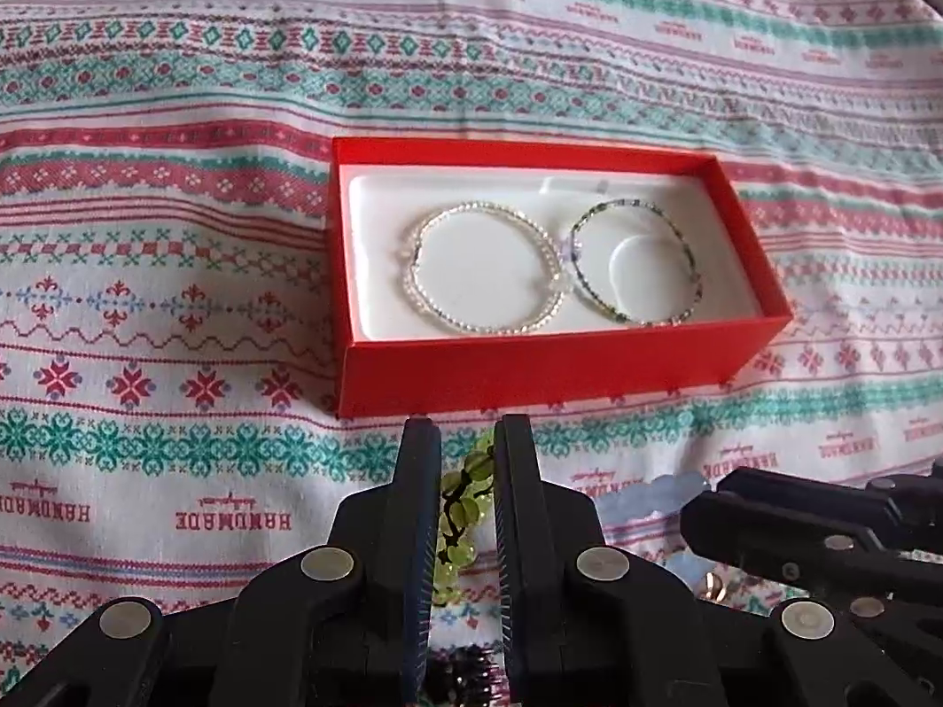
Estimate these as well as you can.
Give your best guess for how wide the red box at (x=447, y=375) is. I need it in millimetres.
110 mm or so.
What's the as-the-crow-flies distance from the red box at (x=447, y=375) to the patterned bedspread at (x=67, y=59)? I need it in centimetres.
Just about 25.5 cm.
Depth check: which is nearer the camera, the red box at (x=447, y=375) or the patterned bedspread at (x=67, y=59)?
It's the red box.
